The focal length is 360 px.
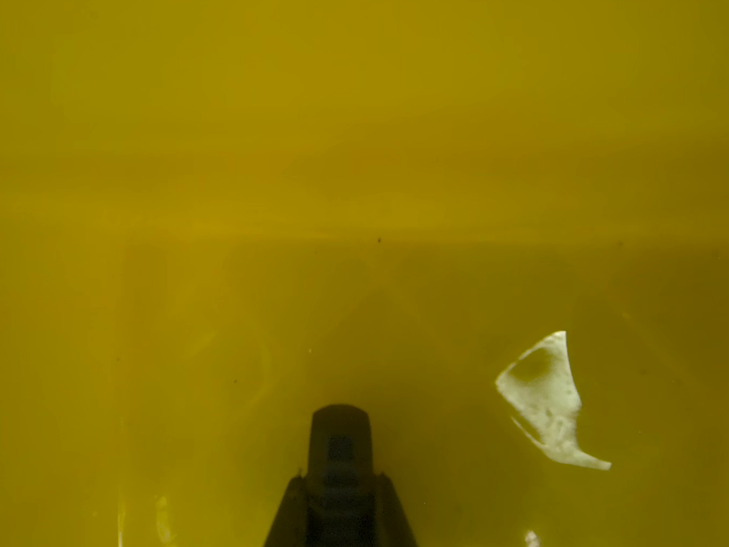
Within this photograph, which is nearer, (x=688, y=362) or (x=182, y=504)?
(x=688, y=362)

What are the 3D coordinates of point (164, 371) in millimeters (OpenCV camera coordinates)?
(-60, 28, 105)

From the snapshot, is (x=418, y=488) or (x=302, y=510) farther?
(x=418, y=488)

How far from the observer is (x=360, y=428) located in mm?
85

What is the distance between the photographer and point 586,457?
0.299ft

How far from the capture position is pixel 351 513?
0.07 m

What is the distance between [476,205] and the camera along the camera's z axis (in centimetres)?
8.9

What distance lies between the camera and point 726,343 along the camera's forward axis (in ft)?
0.27

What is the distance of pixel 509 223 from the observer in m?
0.09

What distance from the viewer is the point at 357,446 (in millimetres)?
82

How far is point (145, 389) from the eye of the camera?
0.349 feet

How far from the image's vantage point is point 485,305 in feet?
0.30

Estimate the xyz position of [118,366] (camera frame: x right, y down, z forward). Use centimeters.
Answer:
(-7.4, 2.6, 10.4)

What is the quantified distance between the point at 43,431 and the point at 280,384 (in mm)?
58

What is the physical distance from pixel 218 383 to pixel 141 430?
0.03 m

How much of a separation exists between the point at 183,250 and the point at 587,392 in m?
0.11

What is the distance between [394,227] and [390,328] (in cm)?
2.5

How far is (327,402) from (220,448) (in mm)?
37

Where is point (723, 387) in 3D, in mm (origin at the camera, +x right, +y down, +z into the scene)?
(78, 24, 84)
